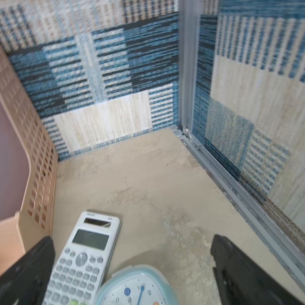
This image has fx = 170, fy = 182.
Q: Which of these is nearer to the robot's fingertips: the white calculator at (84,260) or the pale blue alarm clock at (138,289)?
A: pale blue alarm clock
